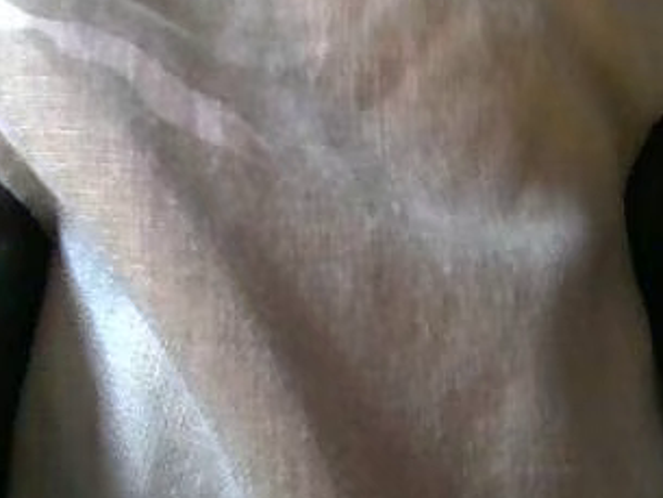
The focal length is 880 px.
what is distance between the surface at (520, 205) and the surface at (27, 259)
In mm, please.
46 mm.

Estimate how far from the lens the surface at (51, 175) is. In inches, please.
3.0 in.

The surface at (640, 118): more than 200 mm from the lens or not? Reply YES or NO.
NO.

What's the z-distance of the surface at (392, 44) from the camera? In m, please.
0.075 m.

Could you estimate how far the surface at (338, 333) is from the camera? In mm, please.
78 mm.

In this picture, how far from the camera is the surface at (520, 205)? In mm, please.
85 mm.

